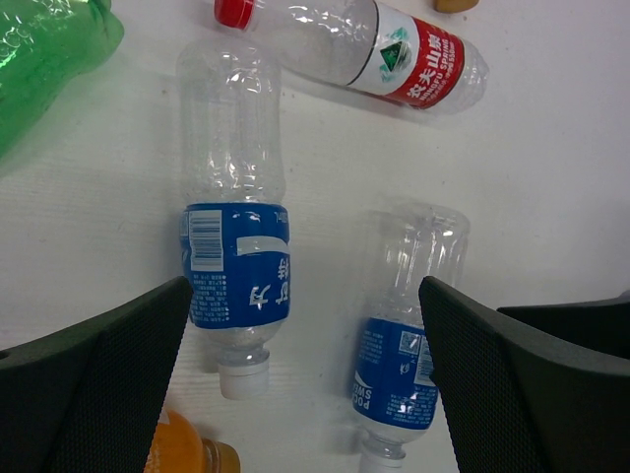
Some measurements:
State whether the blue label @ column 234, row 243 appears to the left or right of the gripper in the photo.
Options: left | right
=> left
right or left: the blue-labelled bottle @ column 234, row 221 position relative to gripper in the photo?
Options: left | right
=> left
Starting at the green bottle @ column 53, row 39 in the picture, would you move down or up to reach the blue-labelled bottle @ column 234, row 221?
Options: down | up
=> down
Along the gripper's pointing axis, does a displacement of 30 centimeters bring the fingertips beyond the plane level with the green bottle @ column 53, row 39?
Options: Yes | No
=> Yes
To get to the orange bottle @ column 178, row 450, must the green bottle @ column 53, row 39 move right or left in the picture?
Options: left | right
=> right
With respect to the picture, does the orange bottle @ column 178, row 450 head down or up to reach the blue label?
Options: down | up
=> up
